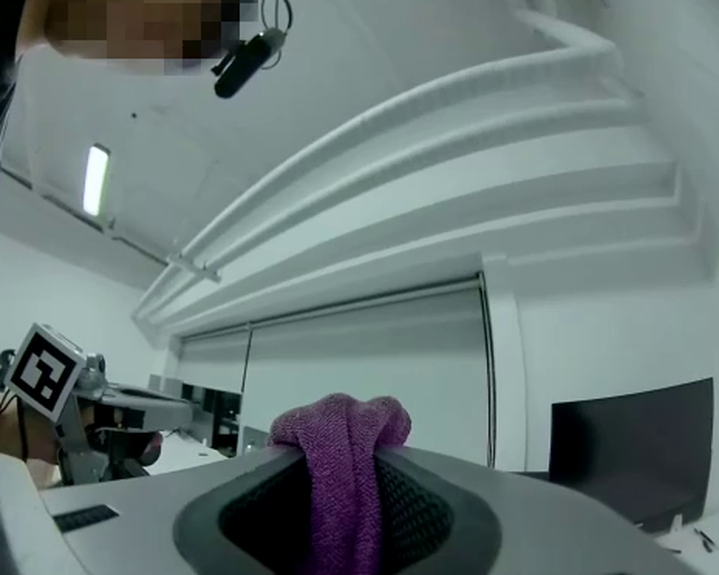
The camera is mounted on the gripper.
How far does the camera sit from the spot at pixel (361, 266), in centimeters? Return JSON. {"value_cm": 120.9}
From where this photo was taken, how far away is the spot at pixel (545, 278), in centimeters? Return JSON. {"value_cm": 77.9}
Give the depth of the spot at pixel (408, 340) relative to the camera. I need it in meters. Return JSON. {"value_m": 1.140}
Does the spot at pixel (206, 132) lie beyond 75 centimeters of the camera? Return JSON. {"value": true}
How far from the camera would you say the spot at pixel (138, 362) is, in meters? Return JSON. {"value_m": 2.480}
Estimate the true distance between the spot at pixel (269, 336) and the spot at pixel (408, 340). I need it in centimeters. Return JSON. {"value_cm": 111.7}
